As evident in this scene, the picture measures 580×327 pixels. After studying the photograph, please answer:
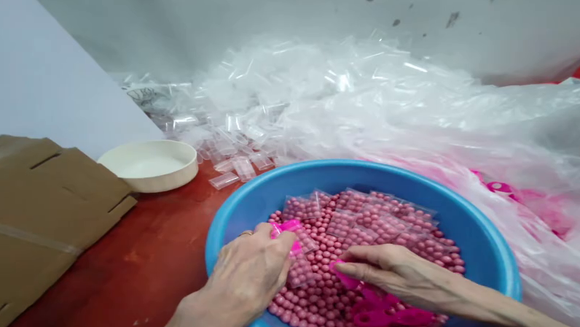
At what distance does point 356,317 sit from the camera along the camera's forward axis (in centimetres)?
21.1

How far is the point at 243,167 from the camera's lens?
0.506 meters

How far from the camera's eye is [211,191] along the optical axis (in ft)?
1.531

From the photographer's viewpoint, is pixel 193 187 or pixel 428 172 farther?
pixel 193 187

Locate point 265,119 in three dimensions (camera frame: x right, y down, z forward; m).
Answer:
(-0.056, -0.126, 0.560)

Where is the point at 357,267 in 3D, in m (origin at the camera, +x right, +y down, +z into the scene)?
(0.065, 0.132, 0.198)

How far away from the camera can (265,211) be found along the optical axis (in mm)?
346

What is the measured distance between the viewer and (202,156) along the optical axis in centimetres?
54.6

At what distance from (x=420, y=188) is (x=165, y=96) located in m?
0.709

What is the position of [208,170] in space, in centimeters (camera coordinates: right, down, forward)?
(-17.9, 2.4, 51.6)

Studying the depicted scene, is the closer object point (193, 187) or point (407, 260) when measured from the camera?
point (407, 260)

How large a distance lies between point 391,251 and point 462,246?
14.9 centimetres

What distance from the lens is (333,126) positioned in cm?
38.6

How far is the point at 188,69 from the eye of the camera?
0.796m

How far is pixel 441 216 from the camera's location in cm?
29.6

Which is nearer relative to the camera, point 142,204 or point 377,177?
point 377,177

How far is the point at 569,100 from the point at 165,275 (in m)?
0.598

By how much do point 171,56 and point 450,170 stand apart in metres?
0.873

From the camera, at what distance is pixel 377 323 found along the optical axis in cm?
20.2

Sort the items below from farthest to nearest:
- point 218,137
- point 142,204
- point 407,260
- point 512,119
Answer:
1. point 218,137
2. point 142,204
3. point 512,119
4. point 407,260

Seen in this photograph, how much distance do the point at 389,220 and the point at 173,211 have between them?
14.71 inches

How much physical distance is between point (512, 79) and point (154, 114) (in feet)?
3.047

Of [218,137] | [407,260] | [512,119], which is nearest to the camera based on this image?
[407,260]
